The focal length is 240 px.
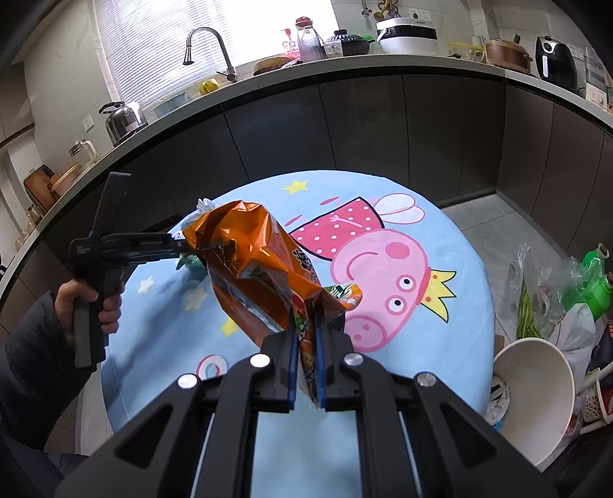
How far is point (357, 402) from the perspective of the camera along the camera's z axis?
0.06m

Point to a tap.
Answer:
(224, 53)

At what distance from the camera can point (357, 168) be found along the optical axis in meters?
0.90

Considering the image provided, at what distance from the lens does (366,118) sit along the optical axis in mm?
758

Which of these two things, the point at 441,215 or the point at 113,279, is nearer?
the point at 113,279

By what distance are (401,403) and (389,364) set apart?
0.12 meters

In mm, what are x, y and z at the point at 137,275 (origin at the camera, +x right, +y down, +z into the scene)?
(-323, 39, 361)

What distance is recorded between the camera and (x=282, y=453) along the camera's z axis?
13.8 cm

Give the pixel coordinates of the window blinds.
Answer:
(215, 23)

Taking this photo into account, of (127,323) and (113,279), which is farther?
(127,323)

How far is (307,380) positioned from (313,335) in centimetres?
2.7

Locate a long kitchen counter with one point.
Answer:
(421, 63)

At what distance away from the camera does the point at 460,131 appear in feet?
2.69

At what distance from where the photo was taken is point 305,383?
0.11 meters

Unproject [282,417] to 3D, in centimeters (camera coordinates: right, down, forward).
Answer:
(-2.1, 13.6, 16.2)

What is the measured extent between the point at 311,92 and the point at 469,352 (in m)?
0.83

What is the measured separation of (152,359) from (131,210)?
887 mm

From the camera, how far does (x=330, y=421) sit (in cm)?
15.2

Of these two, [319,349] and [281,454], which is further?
[281,454]

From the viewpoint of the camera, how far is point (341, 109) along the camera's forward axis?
0.73m
